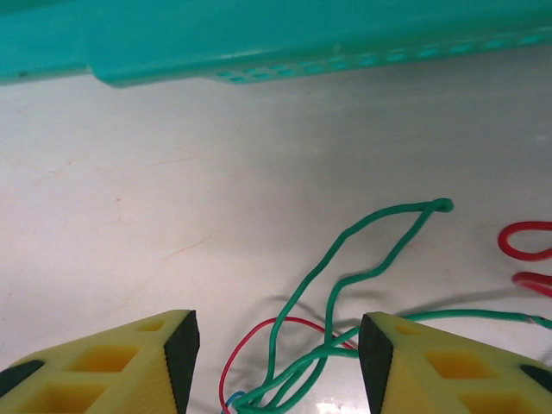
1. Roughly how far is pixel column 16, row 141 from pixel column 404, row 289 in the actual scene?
240 millimetres
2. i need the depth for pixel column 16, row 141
211 millimetres
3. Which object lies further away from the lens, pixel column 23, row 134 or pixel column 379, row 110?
Pixel column 23, row 134
